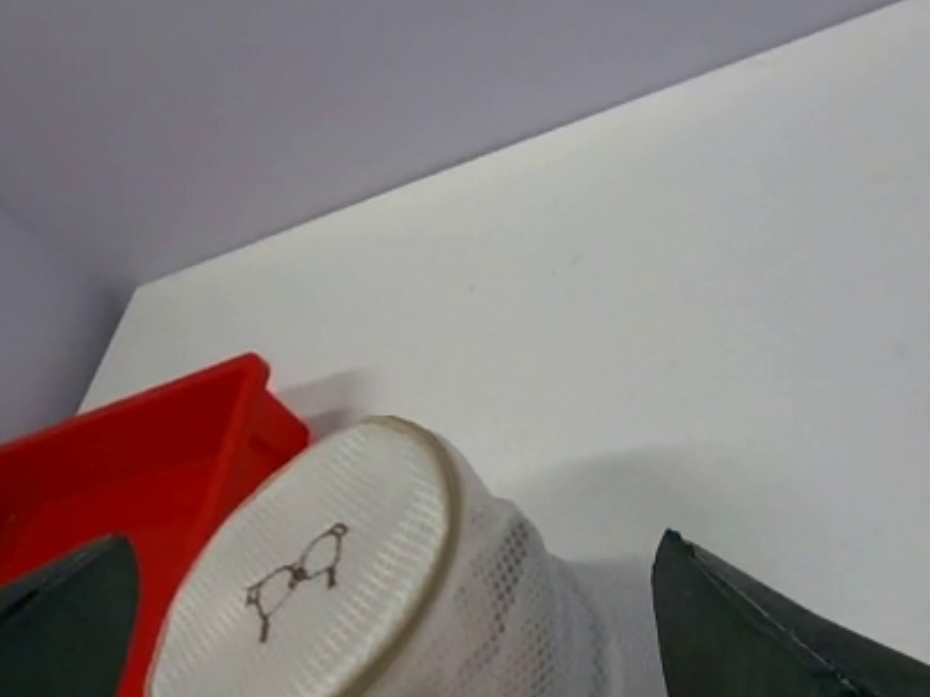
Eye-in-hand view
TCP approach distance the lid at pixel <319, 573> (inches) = 4.3
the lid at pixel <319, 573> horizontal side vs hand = left
